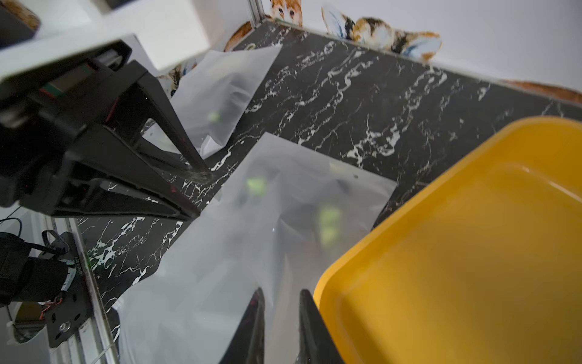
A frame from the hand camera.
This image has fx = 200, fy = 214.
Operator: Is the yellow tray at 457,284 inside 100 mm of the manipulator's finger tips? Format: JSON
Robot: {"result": false}
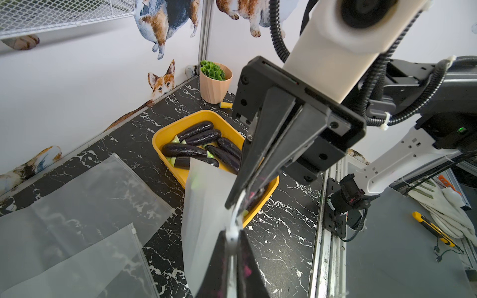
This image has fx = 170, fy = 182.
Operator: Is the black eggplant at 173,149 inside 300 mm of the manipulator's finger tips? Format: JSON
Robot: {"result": false}
